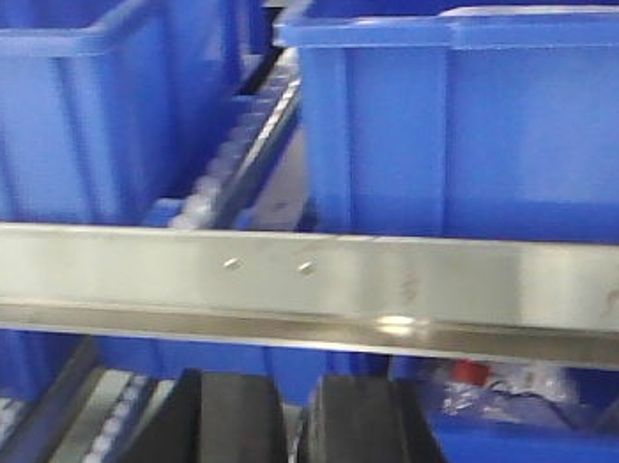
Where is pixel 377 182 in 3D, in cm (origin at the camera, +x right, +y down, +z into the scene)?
(5.0, -3.6, 64.4)

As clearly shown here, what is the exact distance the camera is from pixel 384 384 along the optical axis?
117mm

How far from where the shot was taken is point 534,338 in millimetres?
650

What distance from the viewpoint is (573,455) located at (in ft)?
3.13

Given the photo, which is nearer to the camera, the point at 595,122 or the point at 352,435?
the point at 352,435

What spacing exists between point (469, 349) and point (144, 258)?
261 millimetres

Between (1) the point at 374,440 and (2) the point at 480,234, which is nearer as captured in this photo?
(1) the point at 374,440

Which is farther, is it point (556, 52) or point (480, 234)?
point (480, 234)

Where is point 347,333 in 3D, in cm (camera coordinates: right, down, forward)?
(2.9, 7.8, 67.1)

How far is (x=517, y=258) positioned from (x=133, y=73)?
1.086ft

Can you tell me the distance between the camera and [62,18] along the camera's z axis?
112.6cm

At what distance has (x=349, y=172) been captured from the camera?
644 mm

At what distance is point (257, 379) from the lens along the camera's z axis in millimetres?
119

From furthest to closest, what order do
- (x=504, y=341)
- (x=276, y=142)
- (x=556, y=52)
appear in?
(x=276, y=142)
(x=504, y=341)
(x=556, y=52)

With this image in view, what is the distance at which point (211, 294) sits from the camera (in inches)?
26.86

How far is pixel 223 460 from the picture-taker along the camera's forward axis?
9.7 cm

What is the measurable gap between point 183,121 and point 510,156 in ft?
1.16

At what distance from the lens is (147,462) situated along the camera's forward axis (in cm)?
9.2

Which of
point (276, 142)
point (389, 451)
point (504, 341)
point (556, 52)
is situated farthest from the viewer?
point (276, 142)

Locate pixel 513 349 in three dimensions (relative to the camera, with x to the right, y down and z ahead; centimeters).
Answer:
(15.0, 8.7, 65.3)

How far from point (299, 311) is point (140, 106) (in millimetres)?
215

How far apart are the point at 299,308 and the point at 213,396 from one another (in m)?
0.56
